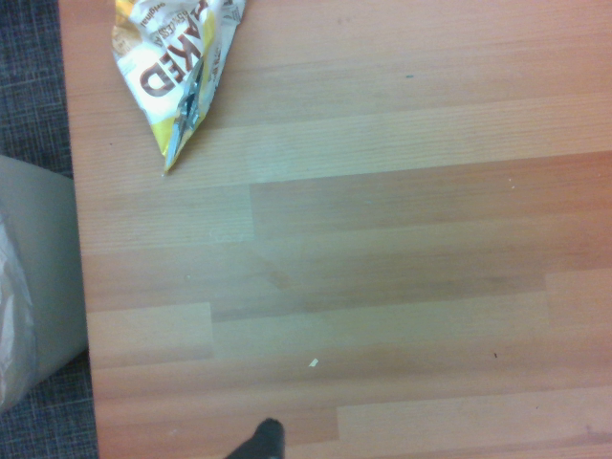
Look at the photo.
Q1. camera to the point at (204, 430) distance pls
A1. 42.0 centimetres

Q2. Report the depth value at the point at (560, 193).
A2. 42.4 centimetres

Q3. What's the z-distance of the point at (542, 310) from the camera?
A3. 42.3 centimetres

